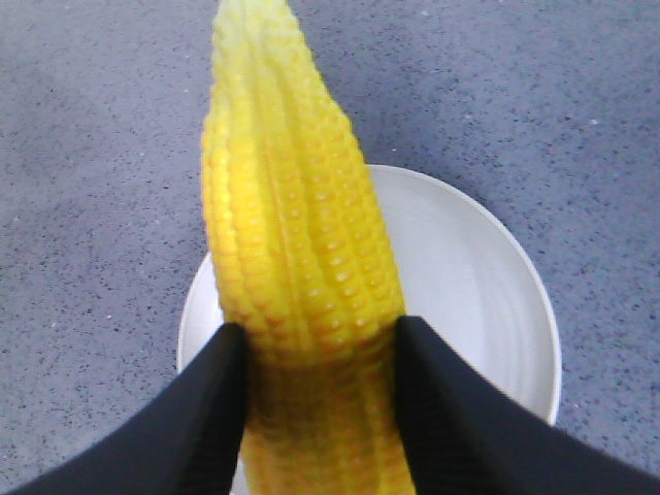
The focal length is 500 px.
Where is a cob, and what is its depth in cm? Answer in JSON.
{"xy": [294, 248], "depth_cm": 10.7}
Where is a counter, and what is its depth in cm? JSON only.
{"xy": [103, 155], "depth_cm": 36.0}
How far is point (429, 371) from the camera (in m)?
0.09
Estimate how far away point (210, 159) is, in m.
0.11
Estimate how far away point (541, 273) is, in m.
0.26
